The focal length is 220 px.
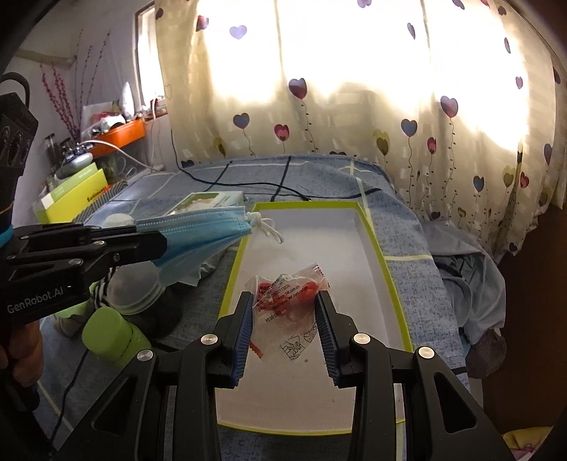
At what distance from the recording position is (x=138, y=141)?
0.66 m

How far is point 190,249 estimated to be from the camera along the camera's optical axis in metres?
0.14

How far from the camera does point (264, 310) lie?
0.371 feet

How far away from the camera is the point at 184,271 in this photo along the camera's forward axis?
152mm

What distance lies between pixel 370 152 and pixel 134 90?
90.5 centimetres

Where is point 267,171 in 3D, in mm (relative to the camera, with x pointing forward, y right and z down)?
(507, -38, -169)

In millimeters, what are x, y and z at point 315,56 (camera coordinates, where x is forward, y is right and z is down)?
(414, 86, -485)

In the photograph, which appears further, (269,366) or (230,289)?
(230,289)

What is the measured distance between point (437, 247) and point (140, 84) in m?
1.17

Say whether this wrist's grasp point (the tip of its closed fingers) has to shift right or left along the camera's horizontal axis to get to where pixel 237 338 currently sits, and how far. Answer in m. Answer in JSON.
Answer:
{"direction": "left", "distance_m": 0.019}

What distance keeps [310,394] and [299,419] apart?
0.076 feet

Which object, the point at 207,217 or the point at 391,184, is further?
the point at 391,184

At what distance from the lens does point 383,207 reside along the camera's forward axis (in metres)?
0.34

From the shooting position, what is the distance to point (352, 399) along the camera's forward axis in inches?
5.19

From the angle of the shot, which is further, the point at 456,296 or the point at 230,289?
the point at 456,296

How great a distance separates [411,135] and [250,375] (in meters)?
0.58

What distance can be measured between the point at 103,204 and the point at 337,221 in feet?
2.18

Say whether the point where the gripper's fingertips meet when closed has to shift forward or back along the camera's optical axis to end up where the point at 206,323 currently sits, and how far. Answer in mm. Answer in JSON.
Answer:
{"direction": "forward", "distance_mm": 71}

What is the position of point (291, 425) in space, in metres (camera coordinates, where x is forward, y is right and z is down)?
(0.120, 0.006, 0.138)

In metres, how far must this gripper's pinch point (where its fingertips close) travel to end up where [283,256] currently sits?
0.14

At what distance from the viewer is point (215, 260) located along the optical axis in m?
0.26

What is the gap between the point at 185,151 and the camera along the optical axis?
614 millimetres

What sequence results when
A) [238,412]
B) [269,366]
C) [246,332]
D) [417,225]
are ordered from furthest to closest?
[417,225] > [269,366] > [238,412] > [246,332]

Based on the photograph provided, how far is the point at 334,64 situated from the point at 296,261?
516 mm

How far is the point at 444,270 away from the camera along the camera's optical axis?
0.49 m

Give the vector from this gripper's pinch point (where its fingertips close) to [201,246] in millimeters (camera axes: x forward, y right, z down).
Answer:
(18, -59, -33)

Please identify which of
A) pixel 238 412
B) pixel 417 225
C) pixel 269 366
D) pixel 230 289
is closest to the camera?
pixel 238 412
